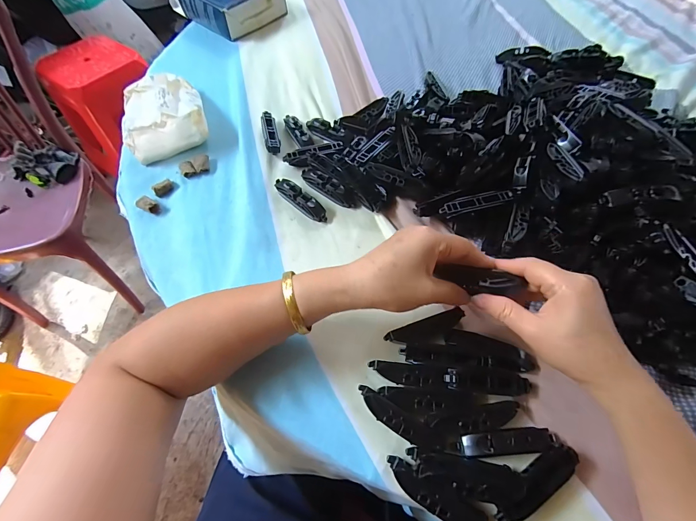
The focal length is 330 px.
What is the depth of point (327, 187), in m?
0.394
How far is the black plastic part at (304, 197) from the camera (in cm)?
39.3
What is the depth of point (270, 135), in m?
0.442
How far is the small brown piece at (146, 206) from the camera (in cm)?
39.8
